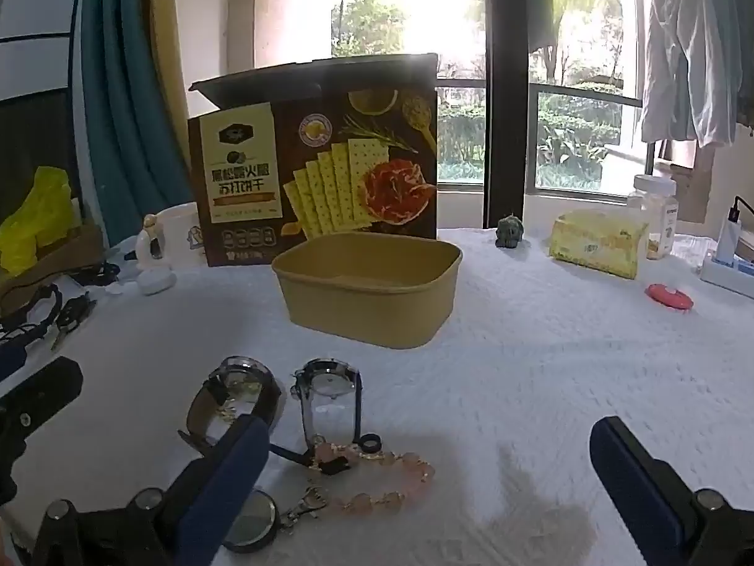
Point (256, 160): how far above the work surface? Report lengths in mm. 139 mm
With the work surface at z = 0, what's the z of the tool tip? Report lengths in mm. 81 mm
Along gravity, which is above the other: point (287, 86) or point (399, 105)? point (287, 86)
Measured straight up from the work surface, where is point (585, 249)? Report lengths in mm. 21 mm
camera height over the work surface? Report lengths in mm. 175 mm
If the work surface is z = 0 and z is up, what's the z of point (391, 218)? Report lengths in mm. 51 mm
